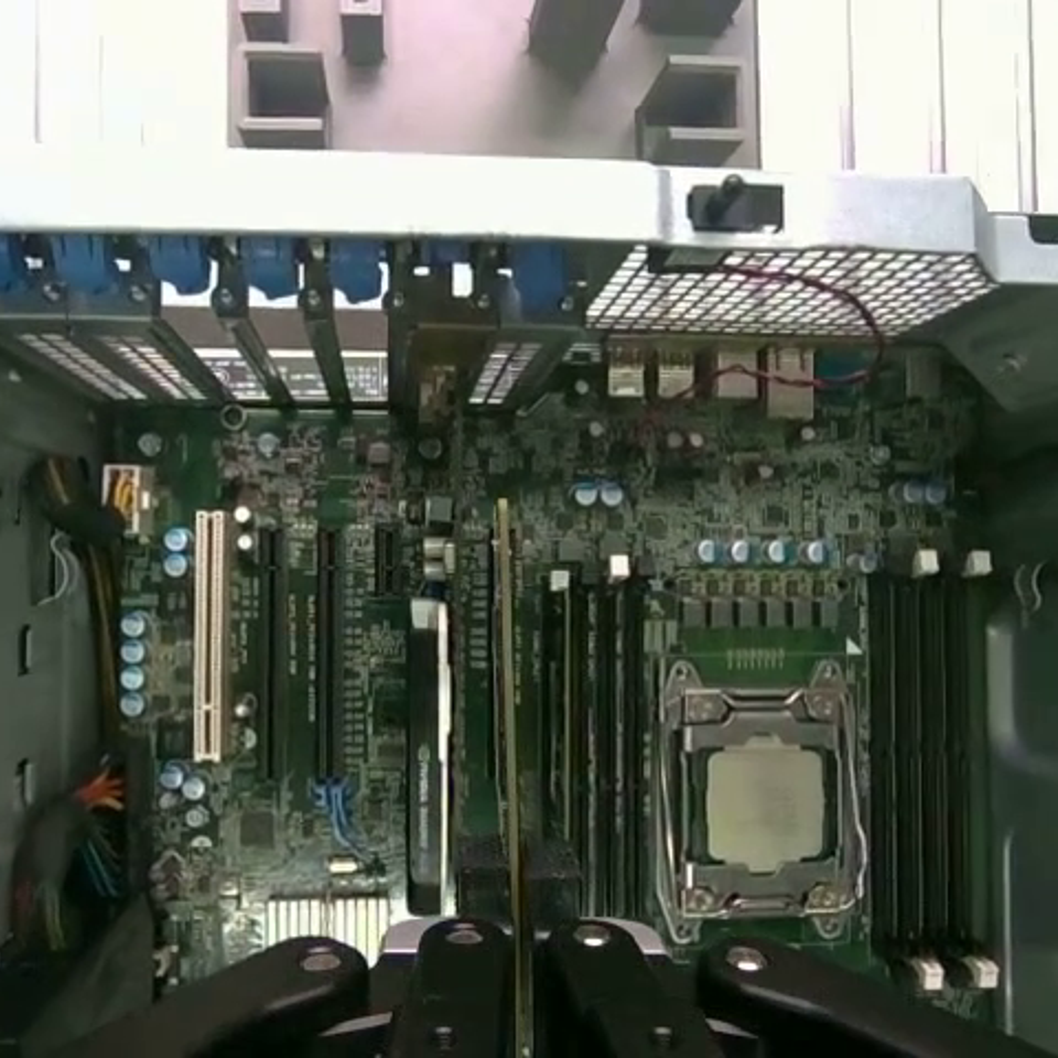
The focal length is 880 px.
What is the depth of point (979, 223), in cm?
18.1
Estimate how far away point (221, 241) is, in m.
0.199
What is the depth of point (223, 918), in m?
0.307
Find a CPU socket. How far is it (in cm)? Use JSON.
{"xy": [763, 794], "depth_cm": 31.5}
